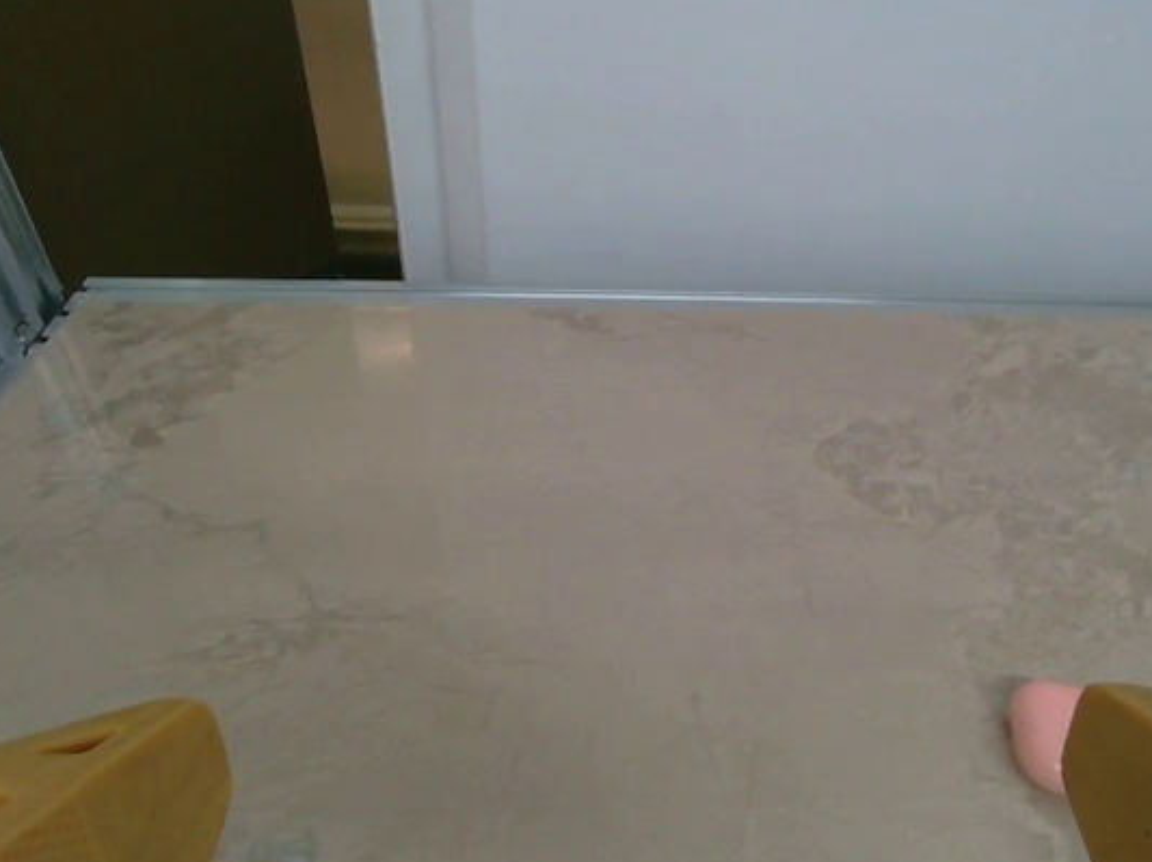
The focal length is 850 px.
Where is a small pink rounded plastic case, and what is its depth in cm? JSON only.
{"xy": [1036, 726], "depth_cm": 32.6}
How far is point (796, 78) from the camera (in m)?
0.576
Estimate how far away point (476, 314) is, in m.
0.550
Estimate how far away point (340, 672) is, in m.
0.346
